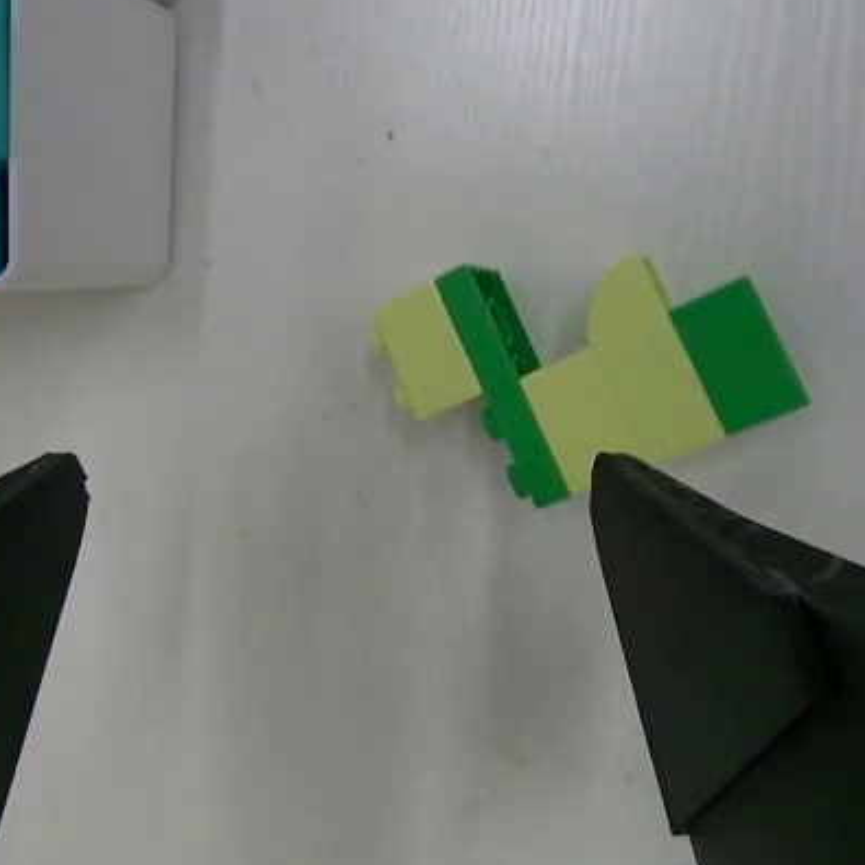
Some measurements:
1. Approaching the green brick near <739, 355> to sweep it apart from the pale yellow-green lego near <436, 379>: come at it from the right or left, in camera terms? Answer in JSON.
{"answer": "left"}
2. If the arms must not cross, with one working from the image's left and the other from its right, which object goes to the left arm, the pale yellow-green lego near <436, 379> or the green brick near <739, 355>? Answer in JSON.
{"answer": "the pale yellow-green lego"}
